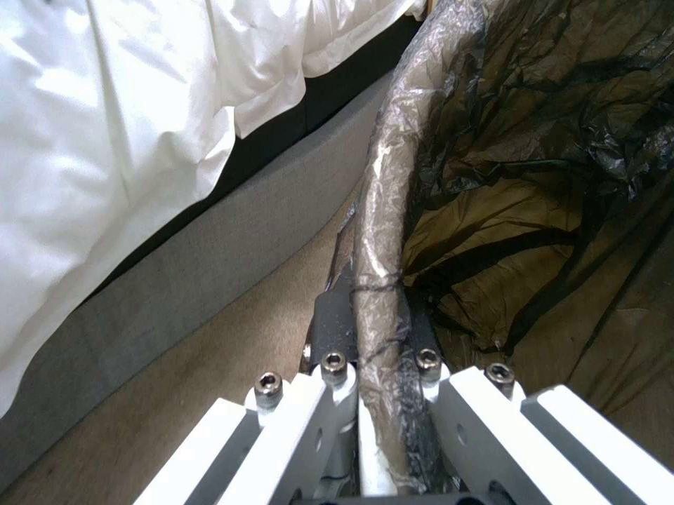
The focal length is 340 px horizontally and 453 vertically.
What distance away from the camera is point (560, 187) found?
0.654ft

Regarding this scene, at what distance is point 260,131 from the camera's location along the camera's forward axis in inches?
24.10

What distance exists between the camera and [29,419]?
1.513 feet

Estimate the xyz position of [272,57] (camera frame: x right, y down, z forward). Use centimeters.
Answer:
(-8.8, -21.0, 48.2)

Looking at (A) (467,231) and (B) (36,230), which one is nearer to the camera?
(A) (467,231)

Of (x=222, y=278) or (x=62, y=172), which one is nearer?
(x=62, y=172)

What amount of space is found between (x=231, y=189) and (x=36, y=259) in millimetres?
334

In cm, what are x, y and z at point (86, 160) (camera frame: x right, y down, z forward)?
(-23.4, -6.8, 32.0)

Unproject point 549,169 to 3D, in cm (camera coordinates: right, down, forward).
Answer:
(12.2, -3.7, 19.4)

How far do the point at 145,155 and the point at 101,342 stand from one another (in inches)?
10.91

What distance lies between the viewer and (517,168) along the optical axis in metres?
0.192

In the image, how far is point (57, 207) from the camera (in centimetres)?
30.5

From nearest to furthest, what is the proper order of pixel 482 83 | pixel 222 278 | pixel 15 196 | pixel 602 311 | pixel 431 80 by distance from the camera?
pixel 431 80
pixel 482 83
pixel 602 311
pixel 15 196
pixel 222 278

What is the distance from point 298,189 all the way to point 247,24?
1.066ft

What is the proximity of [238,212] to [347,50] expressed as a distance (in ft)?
1.186

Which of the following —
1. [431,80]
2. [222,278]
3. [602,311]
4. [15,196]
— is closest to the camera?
[431,80]

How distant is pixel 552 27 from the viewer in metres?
0.141

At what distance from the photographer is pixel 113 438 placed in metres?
0.510

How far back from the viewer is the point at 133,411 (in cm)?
53.8

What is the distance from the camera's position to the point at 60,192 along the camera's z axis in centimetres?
30.5

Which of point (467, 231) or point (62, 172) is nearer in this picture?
point (467, 231)

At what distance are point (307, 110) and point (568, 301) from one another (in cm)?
58.8

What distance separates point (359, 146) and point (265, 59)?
0.454 m
